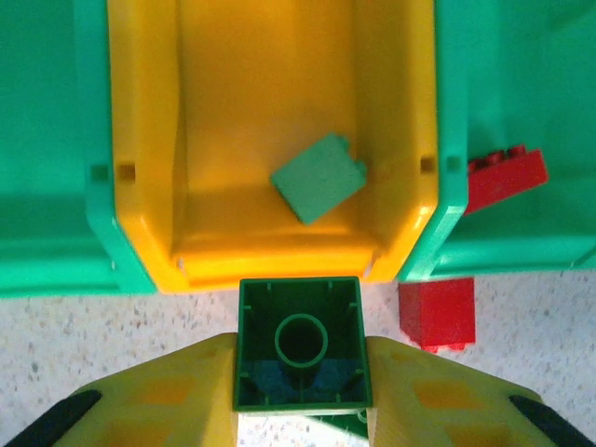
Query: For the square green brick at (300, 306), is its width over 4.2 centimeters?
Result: no
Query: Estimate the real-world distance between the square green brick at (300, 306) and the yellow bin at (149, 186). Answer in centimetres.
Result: about 7.8 centimeters
